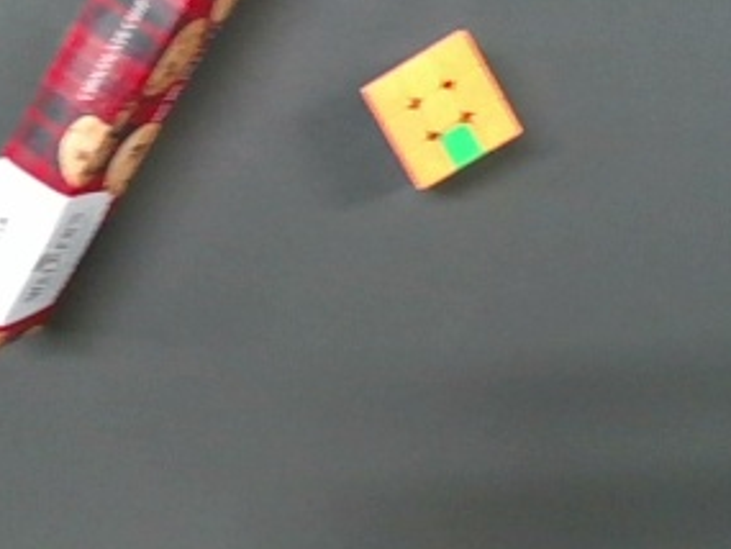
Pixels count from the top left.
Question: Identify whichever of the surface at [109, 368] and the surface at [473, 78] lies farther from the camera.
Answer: surface at [109, 368]

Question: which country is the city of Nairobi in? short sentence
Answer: Nairobi is in Kenya.

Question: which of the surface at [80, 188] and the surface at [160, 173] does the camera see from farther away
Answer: surface at [160, 173]

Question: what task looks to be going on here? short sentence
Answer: Possibly a tabletop pick-up task, but nothing is being gripped in view.

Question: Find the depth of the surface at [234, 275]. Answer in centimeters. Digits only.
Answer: 54.8

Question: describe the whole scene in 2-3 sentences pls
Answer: A red cookie package with a white and grey end runs off the left side of the frame. To the right of it, near the top, is a puzzle cube with a mostly orange-yellow top and one green piece. The rest is an empty dark grey surface, and the image is a bit blurry.

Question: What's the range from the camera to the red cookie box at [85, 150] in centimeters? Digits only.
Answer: 45.4

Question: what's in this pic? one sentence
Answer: A puzzle cube and part of a cookie package sit on a plain dark grey surface.

